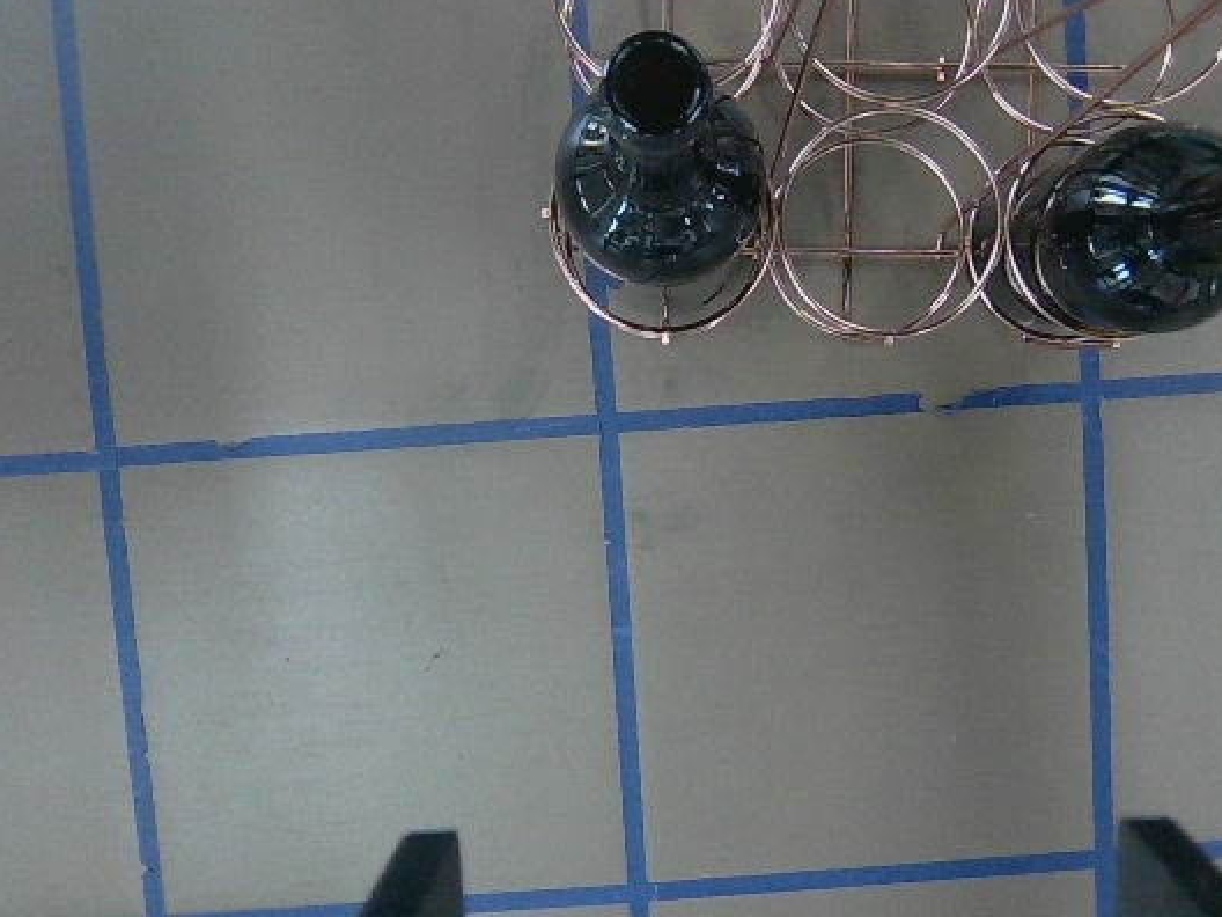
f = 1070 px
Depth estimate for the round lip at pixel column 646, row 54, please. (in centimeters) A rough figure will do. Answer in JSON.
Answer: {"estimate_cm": 26}
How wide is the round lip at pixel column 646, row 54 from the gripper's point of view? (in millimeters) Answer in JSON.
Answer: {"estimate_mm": 26}
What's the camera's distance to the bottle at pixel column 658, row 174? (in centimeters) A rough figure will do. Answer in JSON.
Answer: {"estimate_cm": 31}
